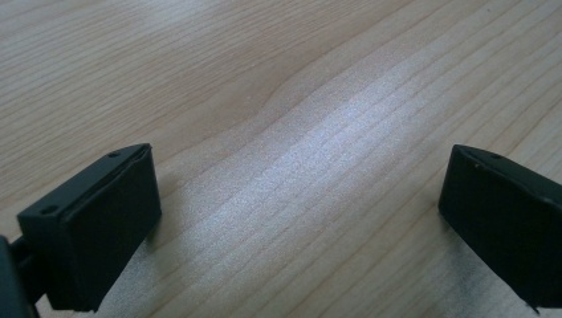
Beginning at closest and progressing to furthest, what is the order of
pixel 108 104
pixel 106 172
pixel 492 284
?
pixel 106 172, pixel 492 284, pixel 108 104

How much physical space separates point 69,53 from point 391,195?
0.142 metres

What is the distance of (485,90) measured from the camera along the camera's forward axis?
116mm

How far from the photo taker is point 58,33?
12.5cm

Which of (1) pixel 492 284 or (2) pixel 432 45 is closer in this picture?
(1) pixel 492 284

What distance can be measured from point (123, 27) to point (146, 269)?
0.343 ft

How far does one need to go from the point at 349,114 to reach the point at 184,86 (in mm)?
66

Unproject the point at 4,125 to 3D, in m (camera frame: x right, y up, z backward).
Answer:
(-0.104, 0.013, -0.108)

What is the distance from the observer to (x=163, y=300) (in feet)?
0.282

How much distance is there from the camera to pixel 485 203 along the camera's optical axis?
68 mm

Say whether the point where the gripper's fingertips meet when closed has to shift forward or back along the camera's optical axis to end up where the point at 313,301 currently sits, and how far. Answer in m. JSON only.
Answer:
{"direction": "back", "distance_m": 0.021}

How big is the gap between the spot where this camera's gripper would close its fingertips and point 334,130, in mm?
17

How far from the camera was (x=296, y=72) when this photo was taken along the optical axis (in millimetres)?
119

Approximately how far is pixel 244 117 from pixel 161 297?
6.6 centimetres

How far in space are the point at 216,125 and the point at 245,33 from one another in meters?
0.047

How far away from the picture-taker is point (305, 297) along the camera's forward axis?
0.284 ft

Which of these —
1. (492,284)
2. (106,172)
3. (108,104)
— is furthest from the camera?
(108,104)

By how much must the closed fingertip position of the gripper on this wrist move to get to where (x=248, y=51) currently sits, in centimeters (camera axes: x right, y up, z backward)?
(-1.9, 4.2, -1.5)

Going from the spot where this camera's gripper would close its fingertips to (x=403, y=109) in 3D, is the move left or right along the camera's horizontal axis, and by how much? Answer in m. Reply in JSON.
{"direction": "right", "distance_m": 0.043}

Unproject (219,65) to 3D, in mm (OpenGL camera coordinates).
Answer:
(-26, 39, -120)

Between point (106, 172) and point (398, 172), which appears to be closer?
point (106, 172)

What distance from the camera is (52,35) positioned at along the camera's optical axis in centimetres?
12.5

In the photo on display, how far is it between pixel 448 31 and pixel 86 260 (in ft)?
0.512

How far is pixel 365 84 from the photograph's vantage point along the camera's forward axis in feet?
0.382

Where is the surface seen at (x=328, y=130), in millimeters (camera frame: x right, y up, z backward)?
(18, 11, -108)

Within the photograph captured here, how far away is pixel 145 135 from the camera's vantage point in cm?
10.7
